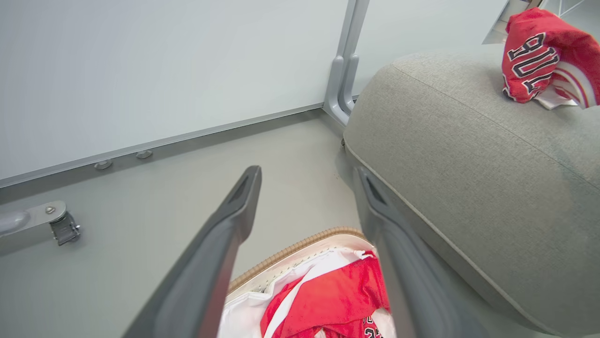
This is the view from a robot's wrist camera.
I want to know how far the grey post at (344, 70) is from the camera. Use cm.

about 75.2 cm

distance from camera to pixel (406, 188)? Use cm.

about 46.4 cm

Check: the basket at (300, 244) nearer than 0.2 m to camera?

no

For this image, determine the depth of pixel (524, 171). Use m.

about 0.311 m

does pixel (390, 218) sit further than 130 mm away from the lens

no

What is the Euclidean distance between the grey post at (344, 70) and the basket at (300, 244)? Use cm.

about 60.7 cm

